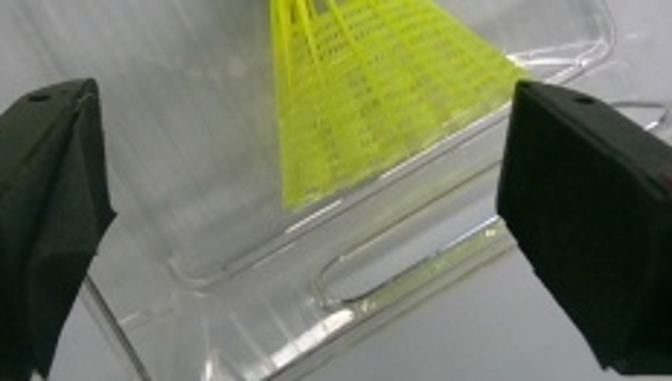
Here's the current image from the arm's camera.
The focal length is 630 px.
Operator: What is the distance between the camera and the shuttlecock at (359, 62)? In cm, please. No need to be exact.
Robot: It's 13cm away.
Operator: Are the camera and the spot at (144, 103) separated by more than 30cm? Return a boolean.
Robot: False
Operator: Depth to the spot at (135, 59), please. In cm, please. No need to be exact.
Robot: 17cm, roughly.
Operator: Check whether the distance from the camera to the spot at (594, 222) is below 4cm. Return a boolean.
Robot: False
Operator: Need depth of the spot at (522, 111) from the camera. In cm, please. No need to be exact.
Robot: It's 11cm away.
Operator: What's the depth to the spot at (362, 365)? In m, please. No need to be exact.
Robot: It's roughly 0.20m from the lens.
